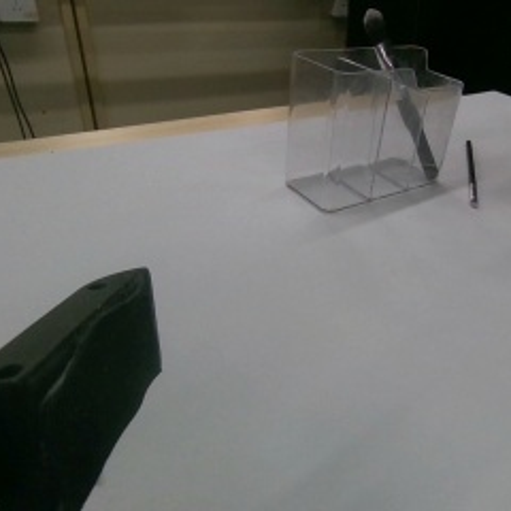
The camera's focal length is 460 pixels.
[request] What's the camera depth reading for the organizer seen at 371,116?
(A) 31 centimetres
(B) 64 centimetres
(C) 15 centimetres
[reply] A
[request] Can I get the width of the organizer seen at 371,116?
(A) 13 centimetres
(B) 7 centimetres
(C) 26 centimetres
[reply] A
